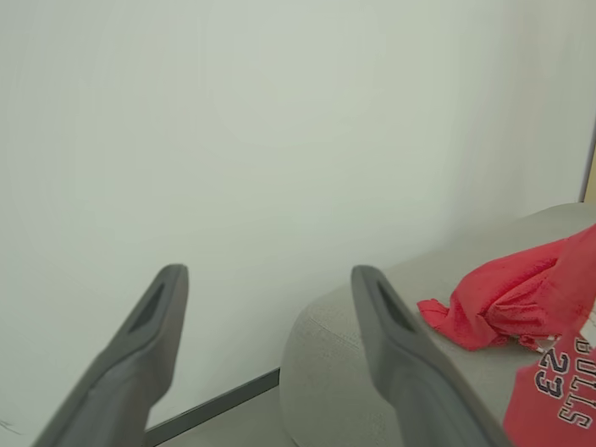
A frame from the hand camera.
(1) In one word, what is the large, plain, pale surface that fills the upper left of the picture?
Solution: Wall
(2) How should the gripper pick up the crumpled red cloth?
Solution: It should pinch a raised fold of the fabric and lift it gently.
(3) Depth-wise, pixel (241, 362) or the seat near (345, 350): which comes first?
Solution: the seat near (345, 350)
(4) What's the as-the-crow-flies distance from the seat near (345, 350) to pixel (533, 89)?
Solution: 123.4 cm
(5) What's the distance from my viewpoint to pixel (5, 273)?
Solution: 62.0 cm
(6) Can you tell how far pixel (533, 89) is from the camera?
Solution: 139.9 cm
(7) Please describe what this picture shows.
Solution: The picture shows two gripper fingers in front of a rounded grey piece of upholstered furniture with red fabric items on it, against a plain pale wall.
